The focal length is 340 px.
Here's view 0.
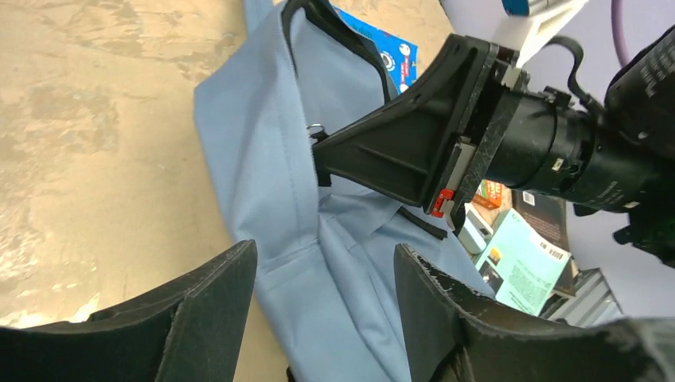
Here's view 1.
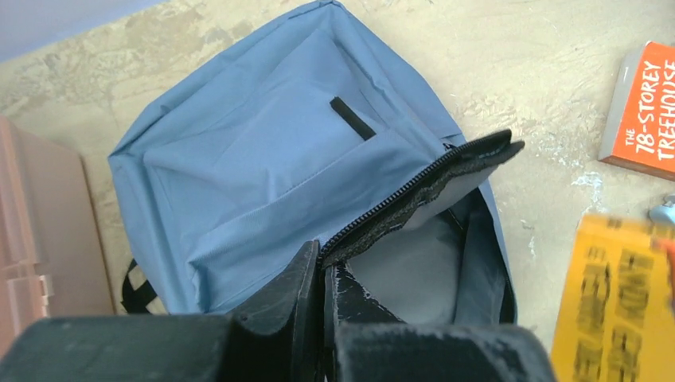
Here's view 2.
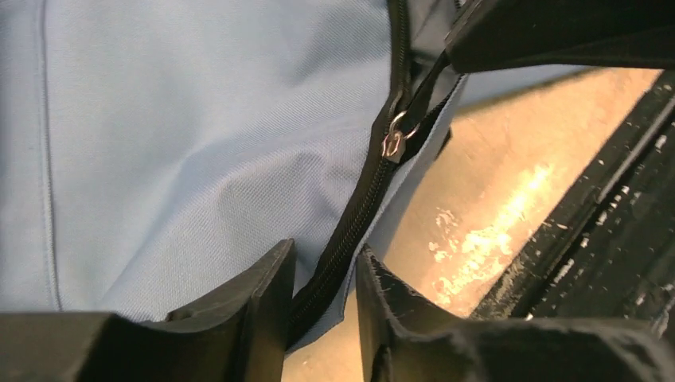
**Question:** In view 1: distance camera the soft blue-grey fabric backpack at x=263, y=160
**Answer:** I'd estimate 0.348m.

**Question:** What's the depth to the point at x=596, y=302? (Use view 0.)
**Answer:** It's 0.681m away.

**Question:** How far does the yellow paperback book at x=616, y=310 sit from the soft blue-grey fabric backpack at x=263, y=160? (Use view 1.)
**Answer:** approx 0.294m

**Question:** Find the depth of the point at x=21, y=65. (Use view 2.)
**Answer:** Somewhere near 0.168m.

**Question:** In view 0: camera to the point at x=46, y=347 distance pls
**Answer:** Around 0.044m.

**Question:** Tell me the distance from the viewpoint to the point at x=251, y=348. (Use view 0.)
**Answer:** I'd estimate 0.363m.

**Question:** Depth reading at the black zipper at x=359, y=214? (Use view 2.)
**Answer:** Estimated at 0.140m.

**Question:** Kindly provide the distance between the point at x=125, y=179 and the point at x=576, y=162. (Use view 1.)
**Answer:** I'd say 0.502m.

